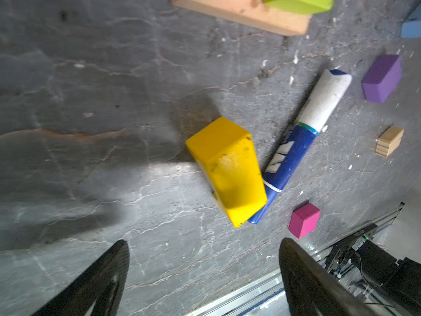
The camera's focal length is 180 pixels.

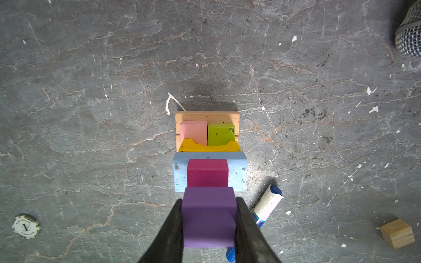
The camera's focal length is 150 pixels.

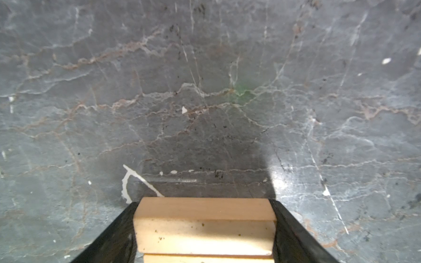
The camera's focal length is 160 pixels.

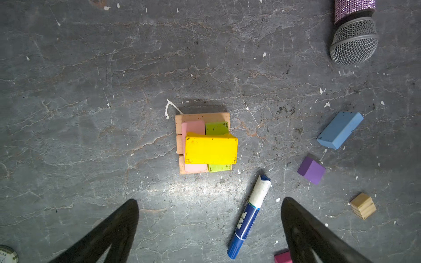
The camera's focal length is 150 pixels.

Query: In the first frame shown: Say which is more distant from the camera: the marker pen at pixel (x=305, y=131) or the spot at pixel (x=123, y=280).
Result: The marker pen at pixel (x=305, y=131)
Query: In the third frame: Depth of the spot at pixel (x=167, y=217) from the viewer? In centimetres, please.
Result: 8.5 cm
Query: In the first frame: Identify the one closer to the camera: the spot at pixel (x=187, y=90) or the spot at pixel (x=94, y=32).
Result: The spot at pixel (x=94, y=32)
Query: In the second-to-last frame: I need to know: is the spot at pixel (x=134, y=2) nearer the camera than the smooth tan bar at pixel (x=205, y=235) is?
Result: Yep
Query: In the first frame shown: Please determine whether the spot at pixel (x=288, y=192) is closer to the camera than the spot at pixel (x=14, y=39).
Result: Nope
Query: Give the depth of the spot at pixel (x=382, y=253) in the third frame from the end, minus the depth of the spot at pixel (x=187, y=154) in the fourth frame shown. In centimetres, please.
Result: 8.2 cm
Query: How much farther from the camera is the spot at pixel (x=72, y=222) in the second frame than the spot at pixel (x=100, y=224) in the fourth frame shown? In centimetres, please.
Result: 15.7 cm
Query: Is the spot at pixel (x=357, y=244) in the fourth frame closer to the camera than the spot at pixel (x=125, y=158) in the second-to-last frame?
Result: Nope
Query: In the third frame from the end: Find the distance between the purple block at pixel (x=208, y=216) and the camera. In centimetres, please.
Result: 8.0 cm
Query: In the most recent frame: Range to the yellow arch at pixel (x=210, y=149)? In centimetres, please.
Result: 15.7 cm
